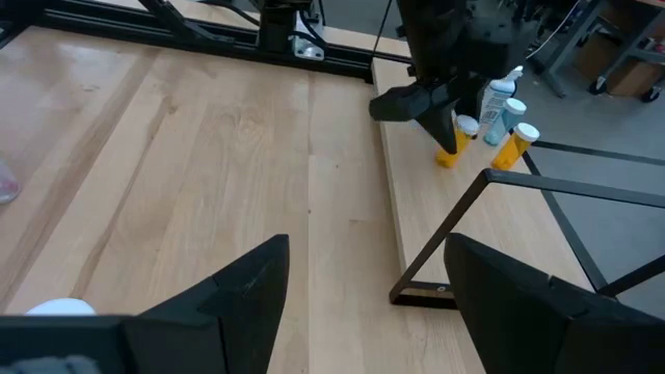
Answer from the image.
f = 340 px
<question>If a left-to-right scan line sweeps across the photo, does it pass the gripper after or before the white cap near (527, 131)?</question>
<answer>Before</answer>
<question>Suppose the white cap near (527, 131) was the goal and the gripper had been traveling to the right as the camera sees it. Has it overshot or stopped short?</question>
<answer>Stopped short</answer>
